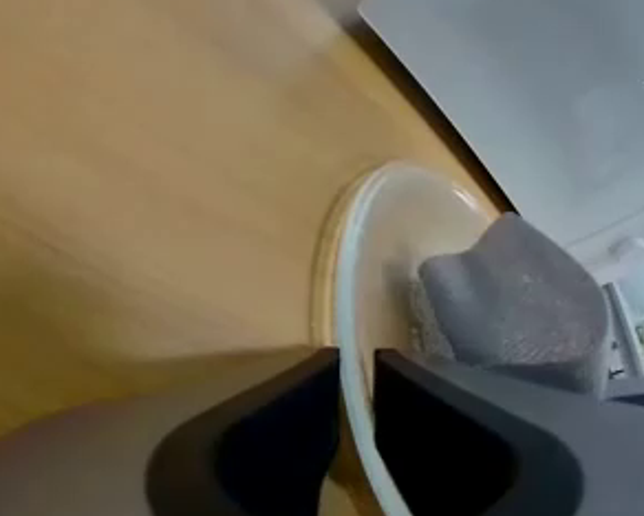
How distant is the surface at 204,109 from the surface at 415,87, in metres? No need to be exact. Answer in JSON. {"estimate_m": 0.28}
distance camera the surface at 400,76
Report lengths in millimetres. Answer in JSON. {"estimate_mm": 310}
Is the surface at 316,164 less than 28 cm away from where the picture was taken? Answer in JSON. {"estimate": true}
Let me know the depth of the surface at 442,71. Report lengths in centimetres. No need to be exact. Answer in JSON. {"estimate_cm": 26}
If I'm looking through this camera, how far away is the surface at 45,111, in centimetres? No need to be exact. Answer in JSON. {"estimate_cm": 8}
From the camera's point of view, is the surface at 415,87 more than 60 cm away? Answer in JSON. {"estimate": false}
